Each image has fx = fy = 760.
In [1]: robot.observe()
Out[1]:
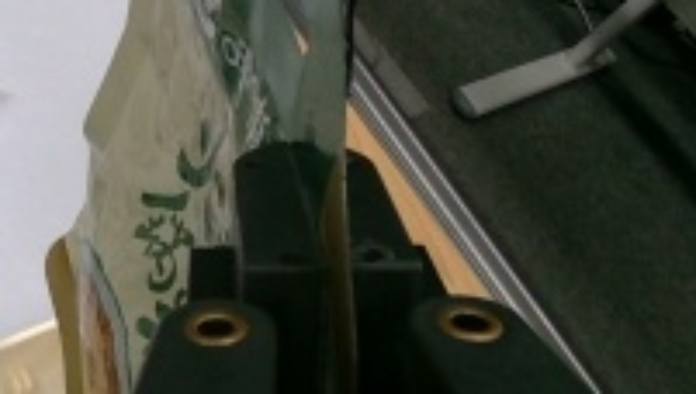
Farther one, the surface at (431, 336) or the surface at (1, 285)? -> The surface at (1, 285)
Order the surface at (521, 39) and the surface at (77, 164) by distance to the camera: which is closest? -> The surface at (77, 164)
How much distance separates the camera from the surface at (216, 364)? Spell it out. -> Seven centimetres
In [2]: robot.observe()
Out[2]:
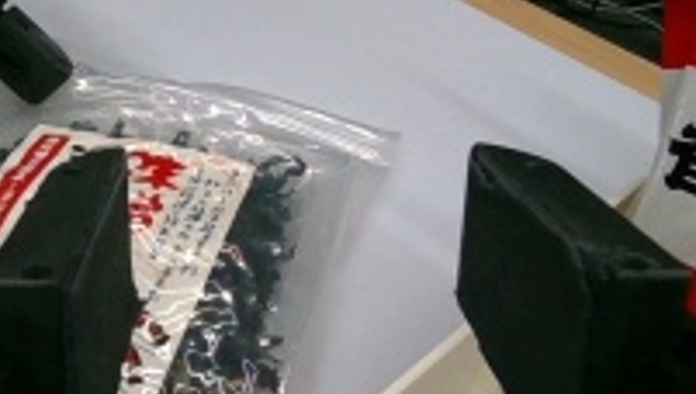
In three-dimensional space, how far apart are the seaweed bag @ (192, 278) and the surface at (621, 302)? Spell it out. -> Twenty centimetres
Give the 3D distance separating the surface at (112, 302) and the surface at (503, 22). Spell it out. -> Forty-seven centimetres
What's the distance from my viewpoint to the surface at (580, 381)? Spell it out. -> Eight centimetres
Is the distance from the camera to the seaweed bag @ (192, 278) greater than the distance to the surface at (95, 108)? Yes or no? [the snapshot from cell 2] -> No
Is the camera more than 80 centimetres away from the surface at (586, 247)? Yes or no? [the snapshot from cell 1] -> Yes
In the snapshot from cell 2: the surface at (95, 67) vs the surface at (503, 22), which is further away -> The surface at (503, 22)
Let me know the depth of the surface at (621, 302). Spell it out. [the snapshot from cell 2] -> Eight centimetres
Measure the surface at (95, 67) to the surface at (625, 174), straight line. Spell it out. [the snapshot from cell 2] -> Twenty-seven centimetres
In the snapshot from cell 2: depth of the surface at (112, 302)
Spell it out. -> Eight centimetres
